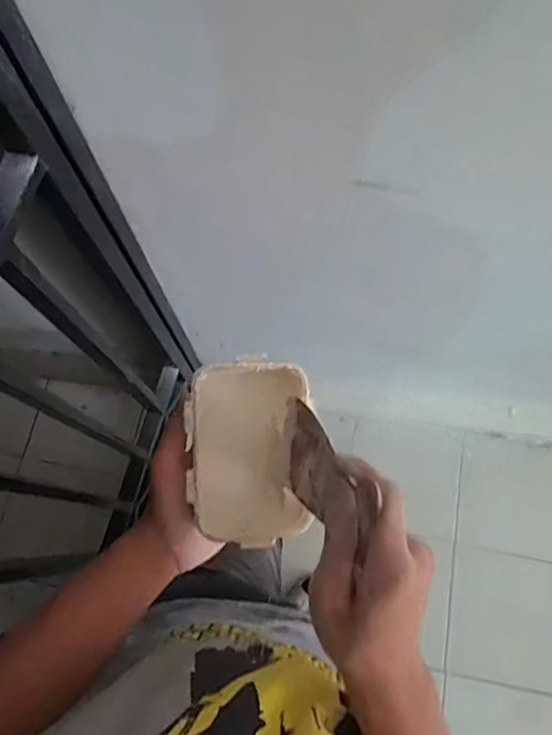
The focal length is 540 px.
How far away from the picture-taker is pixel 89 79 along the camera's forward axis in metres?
0.587

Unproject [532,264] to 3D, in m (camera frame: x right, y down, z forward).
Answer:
(0.669, -0.269, 1.412)

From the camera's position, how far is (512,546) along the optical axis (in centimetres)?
150.9

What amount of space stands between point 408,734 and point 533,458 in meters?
1.341

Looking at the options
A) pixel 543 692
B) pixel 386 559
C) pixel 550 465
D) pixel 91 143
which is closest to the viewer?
pixel 386 559

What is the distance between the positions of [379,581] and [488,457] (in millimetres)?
1349

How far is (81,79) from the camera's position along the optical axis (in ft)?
1.906

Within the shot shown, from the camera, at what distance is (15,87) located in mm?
492

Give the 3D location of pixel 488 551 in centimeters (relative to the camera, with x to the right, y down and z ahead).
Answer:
(59.3, 51.3, 153.5)

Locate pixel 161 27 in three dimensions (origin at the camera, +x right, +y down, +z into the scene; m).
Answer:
(-0.136, -0.404, 0.631)

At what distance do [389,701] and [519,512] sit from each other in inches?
53.19

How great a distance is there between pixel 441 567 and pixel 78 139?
51.57 inches

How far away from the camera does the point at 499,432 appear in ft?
5.003

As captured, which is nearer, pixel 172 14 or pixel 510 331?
pixel 172 14

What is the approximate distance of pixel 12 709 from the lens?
1.200 ft

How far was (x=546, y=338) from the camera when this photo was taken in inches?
57.85

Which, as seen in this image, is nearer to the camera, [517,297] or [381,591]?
[381,591]

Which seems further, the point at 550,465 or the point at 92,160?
the point at 550,465

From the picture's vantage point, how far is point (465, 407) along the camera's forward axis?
1495 millimetres

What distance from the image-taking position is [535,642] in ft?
4.604

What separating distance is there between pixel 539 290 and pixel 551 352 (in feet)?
0.568

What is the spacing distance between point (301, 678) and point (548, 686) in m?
1.297

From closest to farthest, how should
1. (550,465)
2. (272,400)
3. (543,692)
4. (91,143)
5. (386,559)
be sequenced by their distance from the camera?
(386,559) → (272,400) → (91,143) → (543,692) → (550,465)
